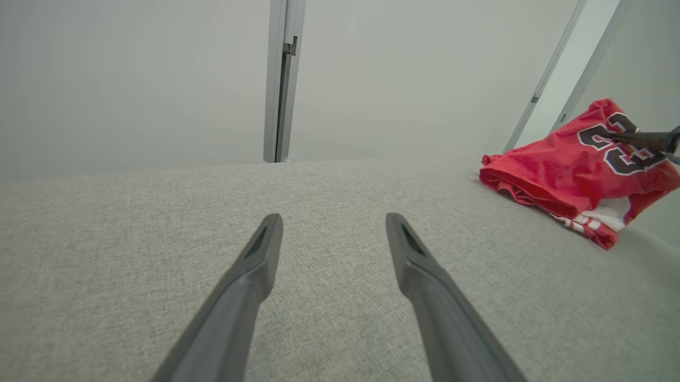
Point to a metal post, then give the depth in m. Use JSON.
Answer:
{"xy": [279, 80], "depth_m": 0.535}

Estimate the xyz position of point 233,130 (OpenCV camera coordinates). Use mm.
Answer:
(-219, -149, 531)

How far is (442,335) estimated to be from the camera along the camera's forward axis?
0.199ft

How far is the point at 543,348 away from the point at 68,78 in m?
0.626

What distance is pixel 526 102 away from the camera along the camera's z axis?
3.320 ft

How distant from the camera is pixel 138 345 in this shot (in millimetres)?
107

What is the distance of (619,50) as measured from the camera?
778 millimetres

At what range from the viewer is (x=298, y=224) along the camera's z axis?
0.655 ft

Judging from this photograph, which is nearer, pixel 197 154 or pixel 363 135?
pixel 197 154

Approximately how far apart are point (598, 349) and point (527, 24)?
3.300 ft

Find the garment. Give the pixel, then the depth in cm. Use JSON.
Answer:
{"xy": [558, 164], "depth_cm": 32.4}

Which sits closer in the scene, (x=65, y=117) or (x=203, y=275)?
(x=203, y=275)

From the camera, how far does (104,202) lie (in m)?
0.188

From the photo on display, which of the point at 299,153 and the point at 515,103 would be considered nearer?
the point at 299,153

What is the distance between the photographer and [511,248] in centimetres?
22.7

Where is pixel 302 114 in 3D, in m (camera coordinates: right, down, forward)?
(-0.089, -0.204, 0.602)

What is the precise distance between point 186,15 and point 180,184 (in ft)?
1.121

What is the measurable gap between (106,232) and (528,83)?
125.5cm

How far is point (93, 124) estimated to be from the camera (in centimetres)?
40.8

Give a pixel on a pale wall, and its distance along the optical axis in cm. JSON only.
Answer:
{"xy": [133, 80], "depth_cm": 40.6}
